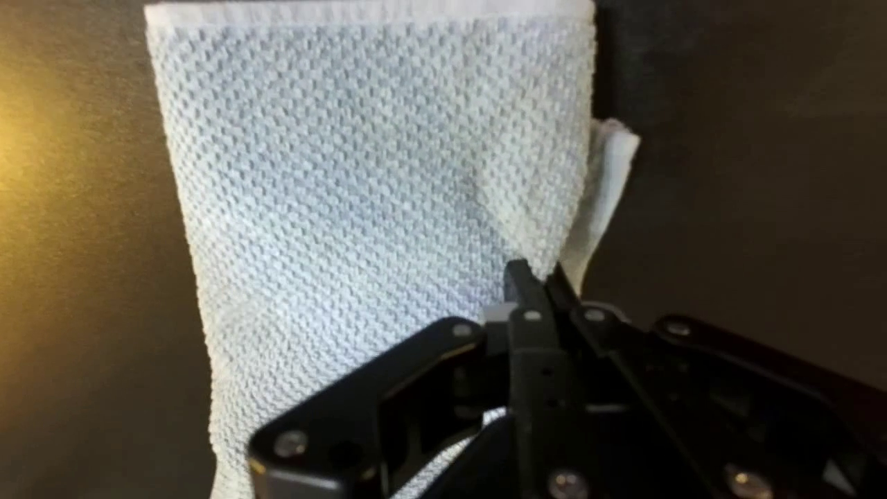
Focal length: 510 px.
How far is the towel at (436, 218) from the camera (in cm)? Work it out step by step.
True size: about 15.0 cm
Opposite edges: (191, 253), (620, 192)
Size in the image = sqrt((620 - 191)^2 + (253 - 192)^2) = 433 px
Distance from the camera = focal length * true size / size in the image = 510 * 15.0 / 433 = 17.7 cm
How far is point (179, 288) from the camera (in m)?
0.245
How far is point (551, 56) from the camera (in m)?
0.150
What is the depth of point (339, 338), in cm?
18.1
